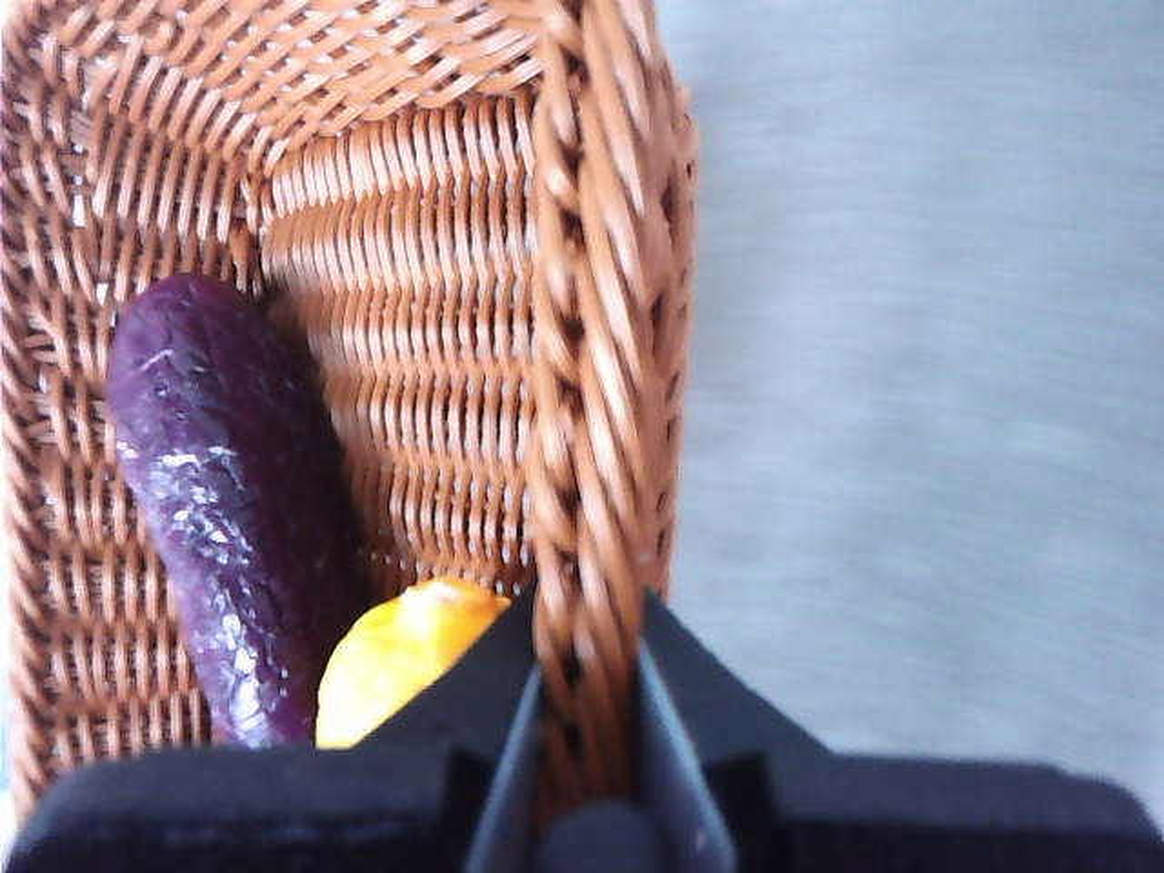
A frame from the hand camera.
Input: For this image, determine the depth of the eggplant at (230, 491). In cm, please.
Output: Roughly 18.6 cm from the viewpoint.
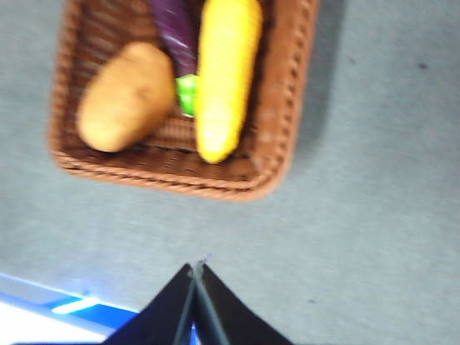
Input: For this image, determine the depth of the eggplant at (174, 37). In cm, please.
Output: Roughly 29.8 cm from the viewpoint.
